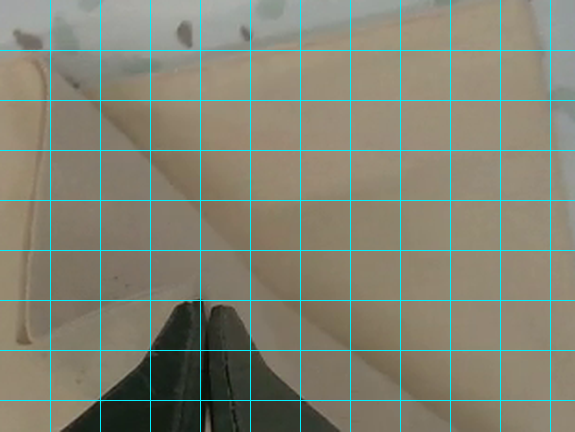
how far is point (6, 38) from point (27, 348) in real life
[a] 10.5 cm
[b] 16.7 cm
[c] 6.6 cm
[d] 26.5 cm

a

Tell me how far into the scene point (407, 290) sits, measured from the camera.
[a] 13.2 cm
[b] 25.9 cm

b

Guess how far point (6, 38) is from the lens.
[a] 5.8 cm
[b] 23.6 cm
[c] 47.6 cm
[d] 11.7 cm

b

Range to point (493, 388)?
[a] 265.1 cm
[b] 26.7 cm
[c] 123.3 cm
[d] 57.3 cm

b

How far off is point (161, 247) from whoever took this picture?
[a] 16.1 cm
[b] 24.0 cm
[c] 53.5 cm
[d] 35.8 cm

b

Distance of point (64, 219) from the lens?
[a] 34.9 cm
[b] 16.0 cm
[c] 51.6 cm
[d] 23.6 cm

d

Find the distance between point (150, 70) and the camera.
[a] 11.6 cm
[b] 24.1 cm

b

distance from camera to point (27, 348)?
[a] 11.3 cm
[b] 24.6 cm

b

